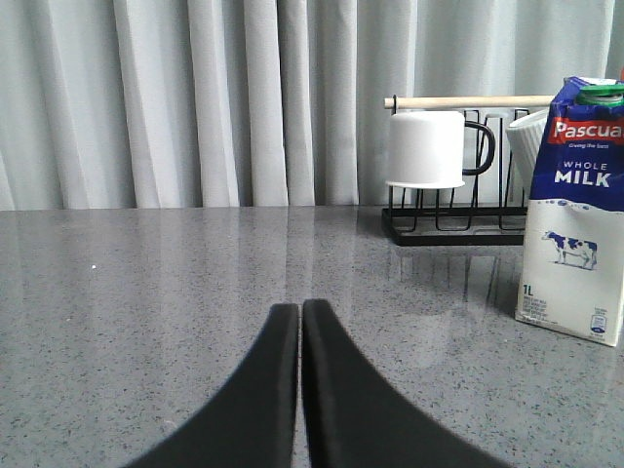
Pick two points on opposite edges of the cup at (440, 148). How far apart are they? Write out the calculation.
Physical size ~ 8.7 cm
Edge pixels: (440, 111), (440, 187)
Size in pixels = 187 - 111 = 76 px
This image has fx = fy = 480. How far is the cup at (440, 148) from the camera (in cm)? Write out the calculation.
Depth = focal length * physical size / size in pixels = 480 * 8.7 / 76 = 54.9 cm
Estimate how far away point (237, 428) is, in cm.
6.4
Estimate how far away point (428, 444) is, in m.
0.061
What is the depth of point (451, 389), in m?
0.328
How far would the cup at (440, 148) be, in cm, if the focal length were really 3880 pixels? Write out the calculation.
Depth = focal length * physical size / size in pixels = 3880 * 8.7 / 76 = 444.2 cm
